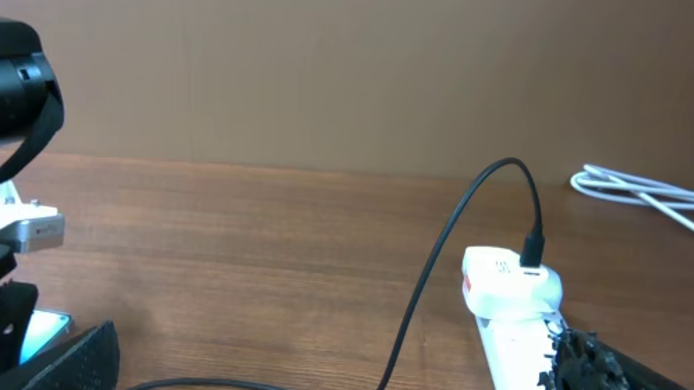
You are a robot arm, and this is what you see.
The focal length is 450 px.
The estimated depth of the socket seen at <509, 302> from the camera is 335 millimeters.
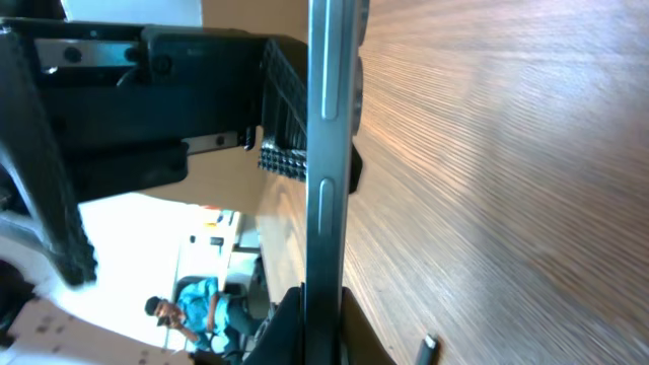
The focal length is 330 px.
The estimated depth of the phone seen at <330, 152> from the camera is 60 millimeters.
